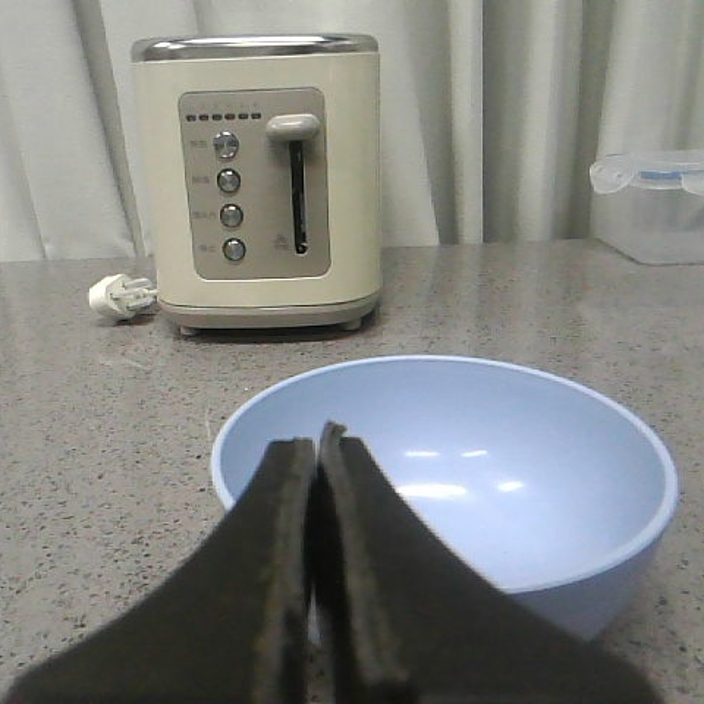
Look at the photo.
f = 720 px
The real width of the cream toaster is roughly fourteen centimetres.
Between the blue bowl and the plug, the greater distance from the camera belongs to the plug.
As the crow flies, the cream toaster at pixel (261, 176) to the blue bowl at pixel (474, 470) is twenty-two centimetres.
